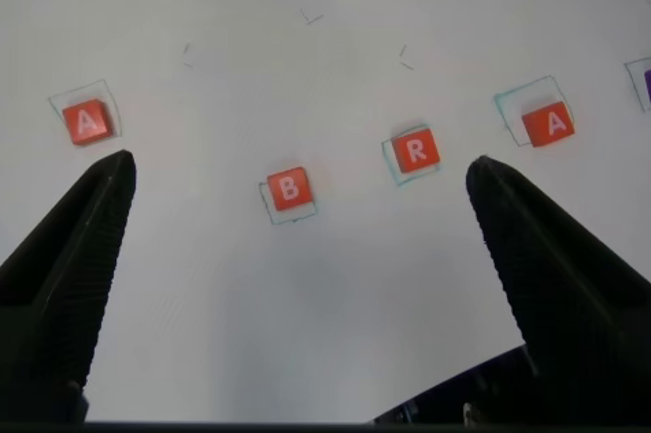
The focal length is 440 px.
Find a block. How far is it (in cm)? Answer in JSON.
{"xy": [547, 122], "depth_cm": 36.4}
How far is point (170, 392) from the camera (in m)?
0.361
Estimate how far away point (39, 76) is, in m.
0.367
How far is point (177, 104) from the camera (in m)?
0.369
